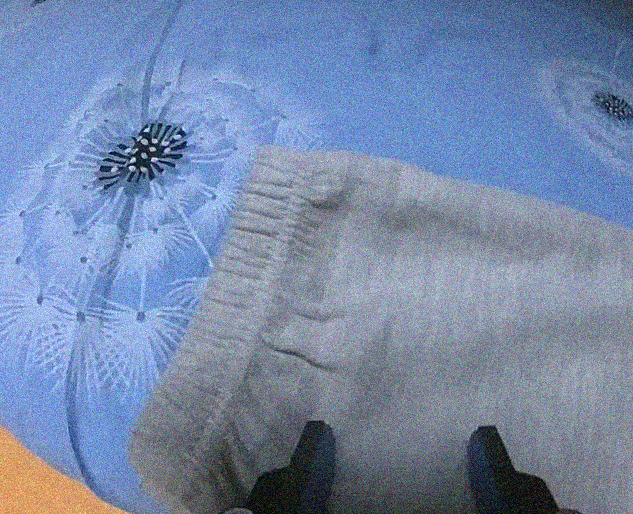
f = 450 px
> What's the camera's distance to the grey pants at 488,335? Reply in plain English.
Around 13.1 cm.
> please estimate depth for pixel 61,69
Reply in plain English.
About 26.1 cm from the camera.
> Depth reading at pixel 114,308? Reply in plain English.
14.9 cm.
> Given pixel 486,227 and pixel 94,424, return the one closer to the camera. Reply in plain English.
Looks like pixel 94,424.
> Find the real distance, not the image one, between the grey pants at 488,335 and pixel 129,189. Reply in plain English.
It's about 15.7 cm.
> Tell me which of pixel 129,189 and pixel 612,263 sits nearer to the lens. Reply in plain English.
Pixel 612,263 is nearer.
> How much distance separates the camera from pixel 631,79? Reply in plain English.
I'd estimate 28.4 cm.
